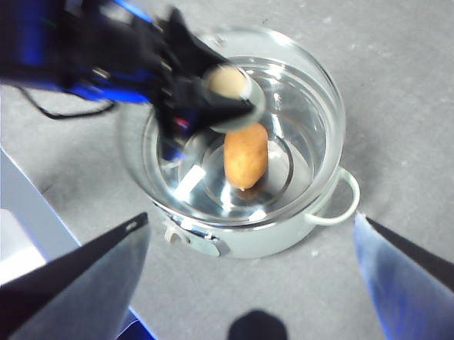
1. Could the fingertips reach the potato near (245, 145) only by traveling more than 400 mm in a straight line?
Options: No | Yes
No
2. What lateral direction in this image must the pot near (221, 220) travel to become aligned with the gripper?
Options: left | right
right
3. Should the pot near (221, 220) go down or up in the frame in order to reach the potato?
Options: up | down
up
